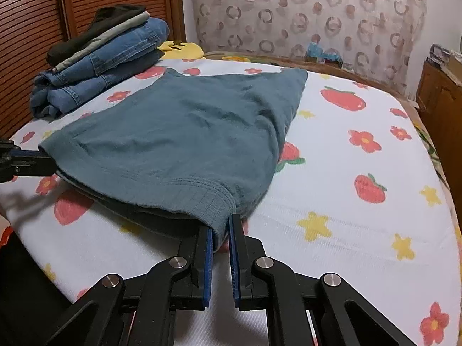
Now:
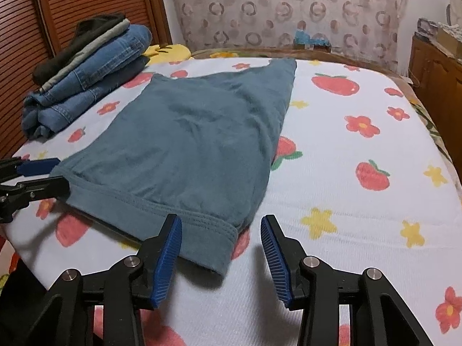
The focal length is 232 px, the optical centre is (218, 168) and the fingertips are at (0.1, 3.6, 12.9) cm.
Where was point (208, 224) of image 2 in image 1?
[209, 212]
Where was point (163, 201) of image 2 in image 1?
[170, 182]
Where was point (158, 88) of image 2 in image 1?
[170, 82]
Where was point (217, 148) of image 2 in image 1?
[225, 145]
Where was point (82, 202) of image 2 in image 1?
[85, 176]
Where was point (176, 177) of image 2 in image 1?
[183, 166]
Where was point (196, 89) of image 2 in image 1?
[208, 87]
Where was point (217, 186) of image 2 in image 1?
[222, 178]
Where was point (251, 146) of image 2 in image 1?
[258, 145]
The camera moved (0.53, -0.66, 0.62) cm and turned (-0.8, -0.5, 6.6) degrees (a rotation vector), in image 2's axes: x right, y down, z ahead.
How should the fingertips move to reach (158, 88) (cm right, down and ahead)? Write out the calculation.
Same point in image 1: (170, 82)
Lens distortion: small
With the camera's turn undone = (170, 82) rotated by (0.8, 0.5, -6.6) degrees = (162, 84)
Disparity in x = 162 - 158 = 4 px, too small to triangulate
Estimated depth ≈ 31.7 cm
Right of the camera ≈ -8.8 cm
Down from the camera ≈ -11.8 cm
Offset = (right, down, depth) - fingertips = (-8.8, -11.8, 31.7) - (0.1, 3.6, 12.9) = (-8.9, -15.4, 18.8) cm
Would closing now pinch that exact spot? no
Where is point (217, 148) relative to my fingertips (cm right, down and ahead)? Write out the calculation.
Same point in image 1: (225, 145)
Lens distortion: small
With the camera's turn undone = (225, 145) rotated by (0.8, 0.5, -6.6) degrees = (224, 141)
Disparity in x = 224 - 217 = 7 px, too small to triangulate
Estimated depth ≈ 20.1 cm
Right of the camera = (x - centre x) · depth / focal length = (217 - 218) · 20.1 / 232 = -0.1 cm
Down from the camera = (y - centre y) · depth / focal length = (148 - 168) · 20.1 / 232 = -1.7 cm
Offset = (right, down, depth) - fingertips = (-0.1, -1.7, 20.1) - (0.1, 3.6, 12.9) = (-0.2, -5.3, 7.2) cm
Would closing now pinch that exact spot? no
